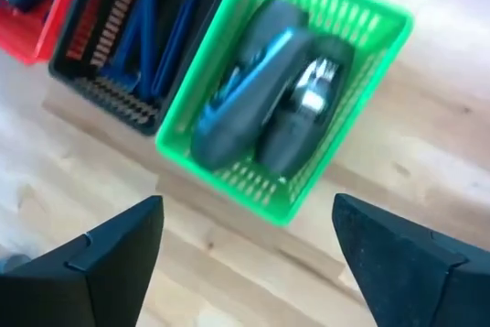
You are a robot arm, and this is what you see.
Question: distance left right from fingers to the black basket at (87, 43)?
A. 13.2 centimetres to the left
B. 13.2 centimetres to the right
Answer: A

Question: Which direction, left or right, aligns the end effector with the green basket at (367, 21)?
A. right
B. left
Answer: A

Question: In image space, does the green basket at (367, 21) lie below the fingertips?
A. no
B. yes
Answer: A

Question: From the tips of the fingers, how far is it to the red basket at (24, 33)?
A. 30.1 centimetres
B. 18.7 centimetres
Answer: A

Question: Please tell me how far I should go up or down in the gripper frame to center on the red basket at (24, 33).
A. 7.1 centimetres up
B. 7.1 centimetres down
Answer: A

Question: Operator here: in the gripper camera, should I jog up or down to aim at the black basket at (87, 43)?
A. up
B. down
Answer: A

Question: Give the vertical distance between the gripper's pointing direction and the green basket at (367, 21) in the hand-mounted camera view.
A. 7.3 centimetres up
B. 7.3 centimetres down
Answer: A

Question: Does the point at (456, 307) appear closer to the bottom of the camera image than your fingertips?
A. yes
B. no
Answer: A

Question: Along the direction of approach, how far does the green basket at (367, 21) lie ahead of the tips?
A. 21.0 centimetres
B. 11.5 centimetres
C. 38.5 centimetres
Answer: B

